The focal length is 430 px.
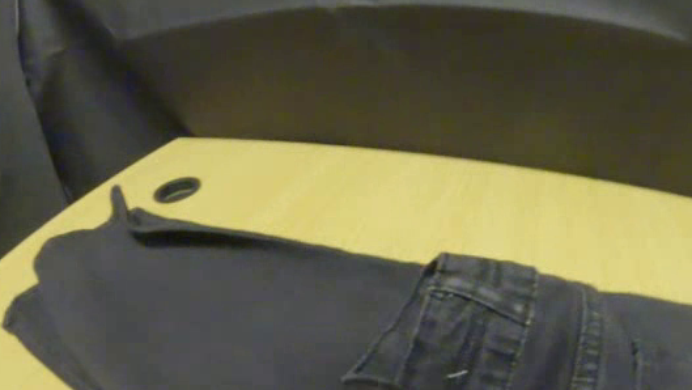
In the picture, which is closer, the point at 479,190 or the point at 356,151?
the point at 479,190

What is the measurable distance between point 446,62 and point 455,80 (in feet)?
0.073

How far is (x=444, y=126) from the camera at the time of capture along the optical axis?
41.1 centimetres

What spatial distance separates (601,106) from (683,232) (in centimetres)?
15.9

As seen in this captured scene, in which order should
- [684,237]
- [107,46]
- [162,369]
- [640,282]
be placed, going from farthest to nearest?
[107,46]
[684,237]
[640,282]
[162,369]

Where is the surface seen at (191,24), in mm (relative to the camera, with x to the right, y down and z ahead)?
(-177, -223, 415)

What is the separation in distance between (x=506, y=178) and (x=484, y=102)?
89mm

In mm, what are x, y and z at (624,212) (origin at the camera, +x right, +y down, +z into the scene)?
(262, 10, 334)

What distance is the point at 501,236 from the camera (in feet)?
1.061

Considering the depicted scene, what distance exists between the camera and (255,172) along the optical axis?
44.6 centimetres

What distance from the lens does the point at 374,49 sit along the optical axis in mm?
374

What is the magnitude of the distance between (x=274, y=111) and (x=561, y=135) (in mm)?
310

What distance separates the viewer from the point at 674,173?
331mm

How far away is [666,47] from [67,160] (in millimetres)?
717

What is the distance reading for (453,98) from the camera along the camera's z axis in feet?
1.261

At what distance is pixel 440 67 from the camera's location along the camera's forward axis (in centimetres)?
36.5

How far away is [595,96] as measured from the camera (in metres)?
0.320

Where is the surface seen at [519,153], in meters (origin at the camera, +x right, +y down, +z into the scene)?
(0.175, -0.052, 0.400)

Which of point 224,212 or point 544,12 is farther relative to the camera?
point 224,212

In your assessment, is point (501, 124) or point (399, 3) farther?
point (501, 124)

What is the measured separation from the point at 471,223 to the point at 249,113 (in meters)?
0.297

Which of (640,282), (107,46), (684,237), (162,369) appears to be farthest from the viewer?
(107,46)

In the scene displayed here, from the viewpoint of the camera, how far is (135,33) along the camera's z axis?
0.425 meters
